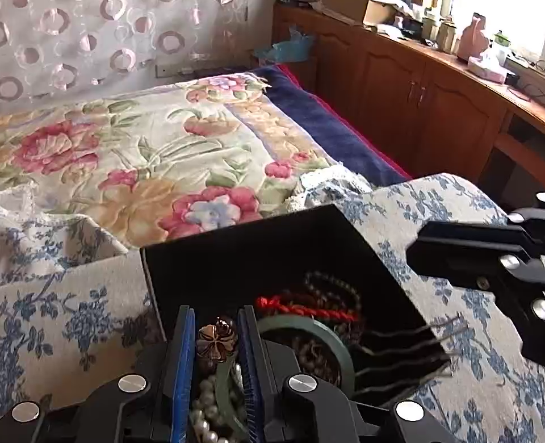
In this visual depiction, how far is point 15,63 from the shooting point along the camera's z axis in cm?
129.3

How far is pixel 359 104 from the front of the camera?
5.327 ft

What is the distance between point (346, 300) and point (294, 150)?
0.760 metres

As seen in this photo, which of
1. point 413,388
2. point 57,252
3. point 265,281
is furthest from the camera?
point 57,252

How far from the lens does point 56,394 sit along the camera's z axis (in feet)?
0.517

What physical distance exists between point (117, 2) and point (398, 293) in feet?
6.243

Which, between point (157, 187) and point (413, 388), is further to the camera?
point (157, 187)

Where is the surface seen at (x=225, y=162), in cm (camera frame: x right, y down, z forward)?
(-11.5, -14.5, 84.9)

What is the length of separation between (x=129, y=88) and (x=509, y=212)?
2.075 meters

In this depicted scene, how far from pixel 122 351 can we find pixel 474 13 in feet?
5.516

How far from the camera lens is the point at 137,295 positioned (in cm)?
22.0

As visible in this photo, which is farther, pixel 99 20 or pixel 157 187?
pixel 99 20

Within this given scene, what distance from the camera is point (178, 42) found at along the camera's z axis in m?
1.732

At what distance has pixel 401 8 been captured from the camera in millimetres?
1403

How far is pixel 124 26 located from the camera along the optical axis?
5.001 ft

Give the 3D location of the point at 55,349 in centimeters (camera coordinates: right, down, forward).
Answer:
(-13.4, 8.2, 17.9)

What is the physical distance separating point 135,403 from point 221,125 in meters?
0.996

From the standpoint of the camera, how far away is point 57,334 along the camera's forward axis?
0.186 metres

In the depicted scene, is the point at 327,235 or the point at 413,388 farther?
the point at 327,235

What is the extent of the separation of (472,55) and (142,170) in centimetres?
137.0

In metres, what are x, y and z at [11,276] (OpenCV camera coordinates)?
(-0.404, 0.087, 0.430)

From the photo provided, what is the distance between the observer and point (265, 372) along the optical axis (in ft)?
0.273

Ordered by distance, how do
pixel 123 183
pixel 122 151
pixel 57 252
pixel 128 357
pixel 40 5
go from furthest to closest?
1. pixel 40 5
2. pixel 122 151
3. pixel 123 183
4. pixel 57 252
5. pixel 128 357
